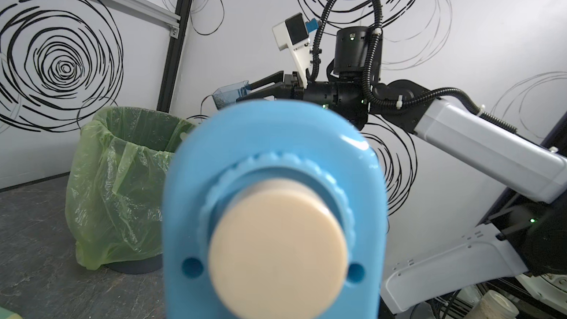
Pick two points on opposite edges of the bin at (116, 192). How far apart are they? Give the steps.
Physical size ≈ 27.6 cm
Edge pixels: (101, 266), (143, 109)
Size in the image = √((143 - 101)² + (266 - 109)²) = 163 px
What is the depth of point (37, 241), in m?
0.44
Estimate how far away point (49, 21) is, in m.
0.49
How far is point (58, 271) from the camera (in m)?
0.41
